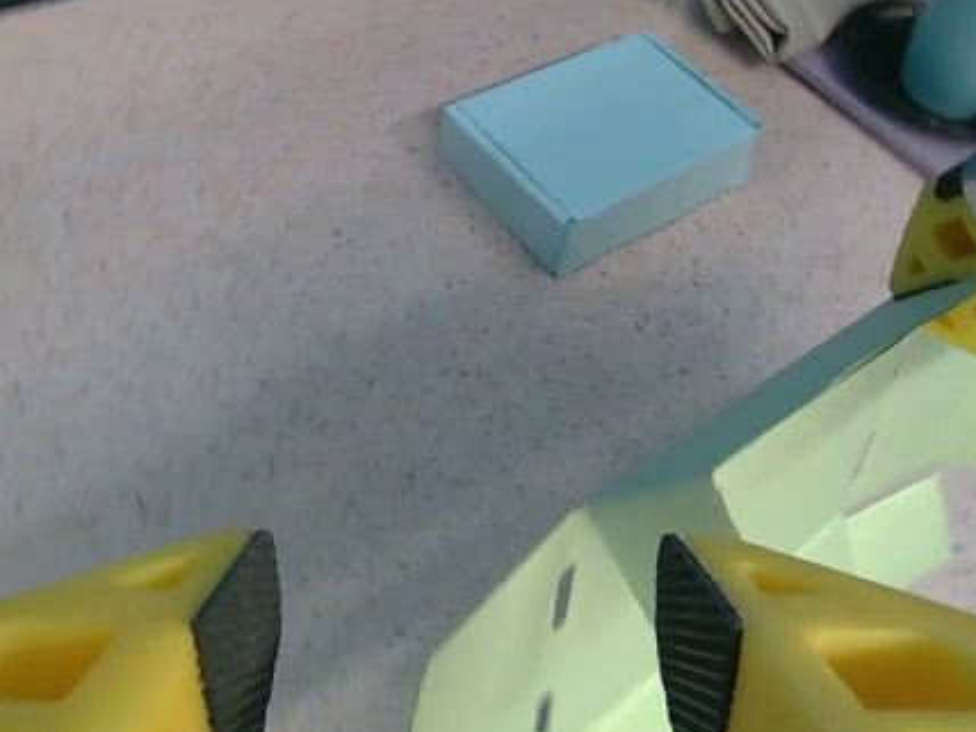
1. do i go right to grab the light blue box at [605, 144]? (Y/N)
Y
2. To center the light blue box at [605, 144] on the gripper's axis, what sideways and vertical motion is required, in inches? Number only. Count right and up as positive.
2.9, -3.7
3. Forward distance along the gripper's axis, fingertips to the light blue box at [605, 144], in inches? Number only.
15.3
